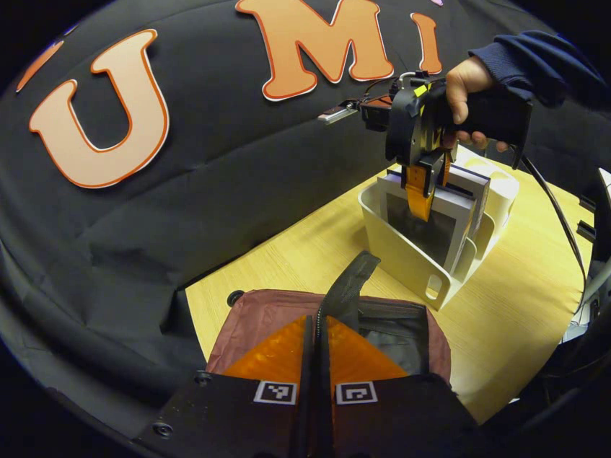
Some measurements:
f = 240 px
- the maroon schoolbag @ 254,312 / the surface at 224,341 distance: 0.079 metres
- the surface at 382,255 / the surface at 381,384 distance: 0.397 metres
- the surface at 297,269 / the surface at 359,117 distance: 0.460 metres
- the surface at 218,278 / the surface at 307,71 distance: 0.607 metres
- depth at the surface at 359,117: 0.502 metres
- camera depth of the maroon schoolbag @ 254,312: 0.357 metres
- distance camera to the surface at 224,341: 0.319 metres
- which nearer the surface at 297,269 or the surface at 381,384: The surface at 381,384
